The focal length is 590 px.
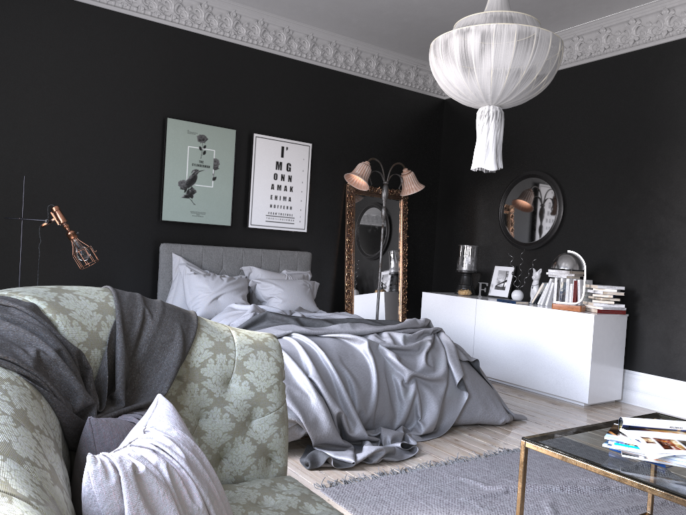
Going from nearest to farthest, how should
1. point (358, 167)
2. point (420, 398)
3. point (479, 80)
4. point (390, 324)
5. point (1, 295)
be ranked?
point (1, 295) < point (479, 80) < point (420, 398) < point (390, 324) < point (358, 167)

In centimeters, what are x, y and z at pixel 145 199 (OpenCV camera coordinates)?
(-202, -71, 605)

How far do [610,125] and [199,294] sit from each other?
14.9ft

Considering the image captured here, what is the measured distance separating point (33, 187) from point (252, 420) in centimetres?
425

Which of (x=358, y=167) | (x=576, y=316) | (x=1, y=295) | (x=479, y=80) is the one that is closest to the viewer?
(x=1, y=295)

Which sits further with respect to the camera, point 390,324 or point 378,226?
point 378,226

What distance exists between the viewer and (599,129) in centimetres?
627

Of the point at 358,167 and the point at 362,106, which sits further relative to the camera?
the point at 362,106

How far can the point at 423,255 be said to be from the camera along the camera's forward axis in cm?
819

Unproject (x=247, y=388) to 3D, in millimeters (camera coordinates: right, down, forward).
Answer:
(-368, 459, 2289)

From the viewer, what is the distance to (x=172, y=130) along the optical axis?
612 centimetres

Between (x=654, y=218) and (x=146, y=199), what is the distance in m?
5.04

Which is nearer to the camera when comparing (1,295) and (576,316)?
(1,295)

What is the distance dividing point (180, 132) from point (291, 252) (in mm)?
1787

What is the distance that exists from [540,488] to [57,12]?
5.66m

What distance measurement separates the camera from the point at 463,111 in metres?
7.94

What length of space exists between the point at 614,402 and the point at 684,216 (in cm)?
191

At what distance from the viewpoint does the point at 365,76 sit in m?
7.44

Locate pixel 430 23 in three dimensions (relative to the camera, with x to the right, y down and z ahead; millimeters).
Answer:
(970, -2723, 6593)

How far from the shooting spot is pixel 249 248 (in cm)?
659

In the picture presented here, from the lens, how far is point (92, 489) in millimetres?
1151

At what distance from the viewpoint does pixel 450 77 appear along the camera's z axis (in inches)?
136

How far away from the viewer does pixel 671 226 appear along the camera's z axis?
5.62 m
